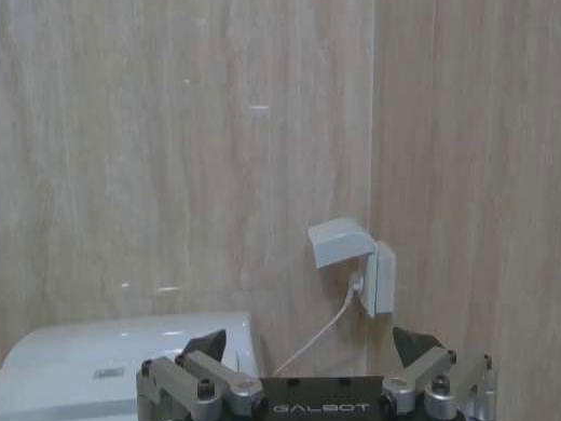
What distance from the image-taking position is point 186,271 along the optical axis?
0.77 meters

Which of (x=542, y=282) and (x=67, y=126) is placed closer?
(x=542, y=282)

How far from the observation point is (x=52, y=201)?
2.385 feet

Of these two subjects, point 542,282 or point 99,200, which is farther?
point 99,200

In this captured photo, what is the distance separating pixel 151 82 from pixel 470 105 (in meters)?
0.57

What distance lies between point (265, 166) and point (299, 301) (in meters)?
0.24

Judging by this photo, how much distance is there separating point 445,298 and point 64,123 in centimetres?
73.2

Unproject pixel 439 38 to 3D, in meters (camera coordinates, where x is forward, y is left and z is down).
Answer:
(0.511, -0.233, -0.189)

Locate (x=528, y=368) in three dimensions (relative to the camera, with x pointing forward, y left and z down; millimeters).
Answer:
(345, -258, 123)

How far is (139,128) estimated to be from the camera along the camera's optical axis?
2.372ft

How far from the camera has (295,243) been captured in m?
0.78

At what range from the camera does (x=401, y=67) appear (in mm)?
622

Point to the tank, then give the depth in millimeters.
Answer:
(112, 364), 540 millimeters

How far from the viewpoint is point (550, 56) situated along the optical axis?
1.069 ft

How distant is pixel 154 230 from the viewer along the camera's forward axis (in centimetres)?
75.0

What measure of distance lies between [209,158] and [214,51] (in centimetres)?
15.9

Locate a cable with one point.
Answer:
[356,281]

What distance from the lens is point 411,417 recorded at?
125 millimetres

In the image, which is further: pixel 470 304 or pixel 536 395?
pixel 470 304
